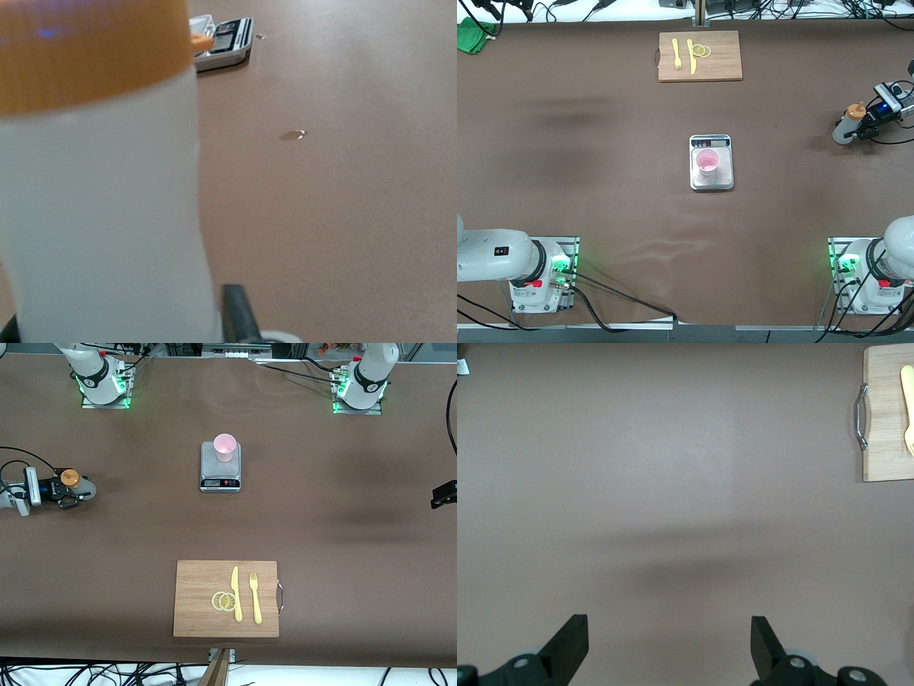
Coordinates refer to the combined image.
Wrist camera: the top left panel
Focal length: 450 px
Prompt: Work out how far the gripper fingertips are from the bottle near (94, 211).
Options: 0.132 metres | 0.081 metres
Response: 0.081 metres

